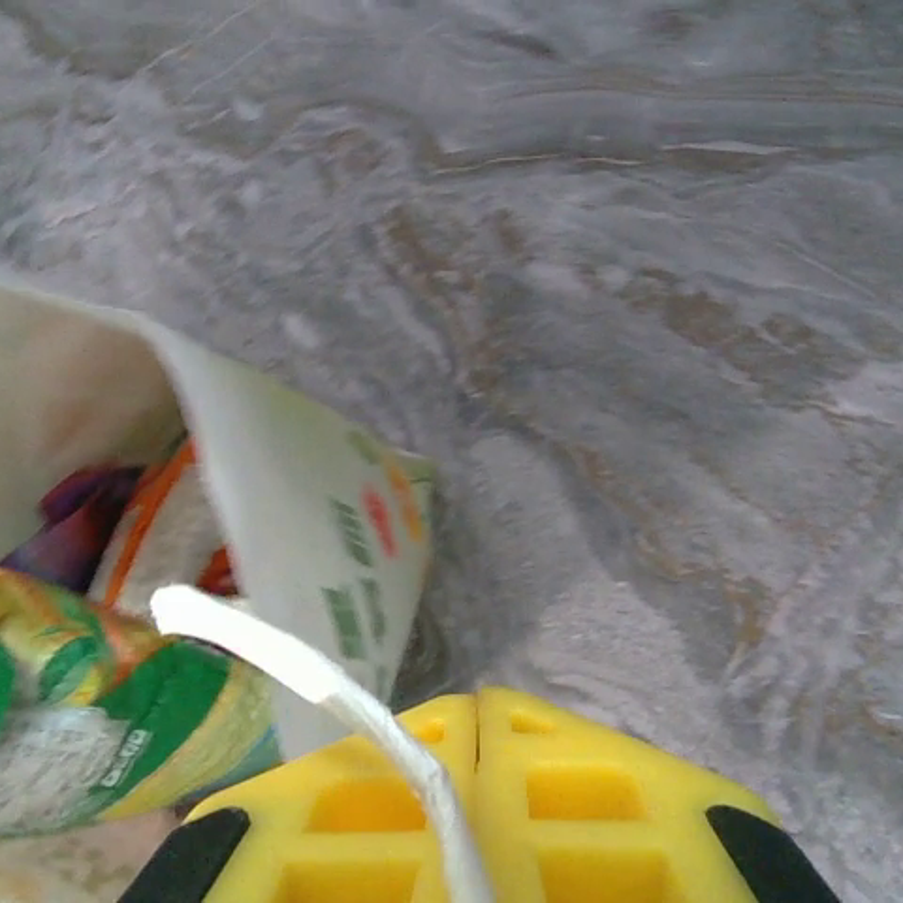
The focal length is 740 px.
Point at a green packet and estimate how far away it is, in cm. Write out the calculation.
Position in the image: (29, 710)
Endpoints: (43, 833), (82, 599)
Size in the image = √((82 − 43)² + (833 − 599)²) = 237 px
True size ≈ 5.2 cm
Depth = focal length × true size ÷ size in the image = 740 × 5.2 ÷ 237 = 16.2 cm
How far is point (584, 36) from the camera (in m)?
0.44
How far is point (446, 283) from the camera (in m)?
0.42
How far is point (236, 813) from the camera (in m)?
0.06
